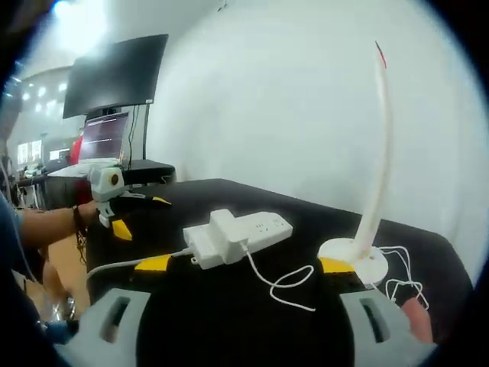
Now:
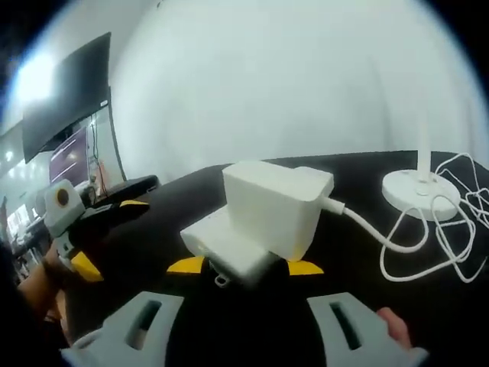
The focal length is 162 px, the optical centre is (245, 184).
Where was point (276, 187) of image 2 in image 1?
[224, 228]
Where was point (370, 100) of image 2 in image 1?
[367, 167]
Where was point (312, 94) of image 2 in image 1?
[320, 149]
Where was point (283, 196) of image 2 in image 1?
[224, 232]
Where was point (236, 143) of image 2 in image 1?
[248, 168]
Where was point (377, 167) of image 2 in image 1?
[340, 229]
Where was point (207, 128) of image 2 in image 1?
[229, 146]
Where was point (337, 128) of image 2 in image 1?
[330, 184]
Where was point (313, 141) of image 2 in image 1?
[308, 188]
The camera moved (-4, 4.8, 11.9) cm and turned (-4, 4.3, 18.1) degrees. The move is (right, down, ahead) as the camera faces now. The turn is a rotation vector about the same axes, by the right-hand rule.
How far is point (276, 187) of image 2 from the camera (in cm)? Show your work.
In image 1: (224, 228)
Lens distortion: small
With the camera's turn undone = (224, 228) rotated by (4, -4.3, -18.1) degrees = (225, 223)
Disparity in x = 225 − 276 = -51 px
Pixels from centre = 225 − 245 = -20 px
Depth = (focal length × move right − pixels from centre × move ahead) / disparity = (162 × (-4) − (-20) × 11.9) / (-51) = (-648 − (-238)) / (-51) = -410 / (-51) = 8.0 cm
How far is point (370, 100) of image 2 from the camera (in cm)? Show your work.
In image 1: (367, 167)
Lens distortion: too large to triangulate
Depth by eye ≈ 32.6 cm
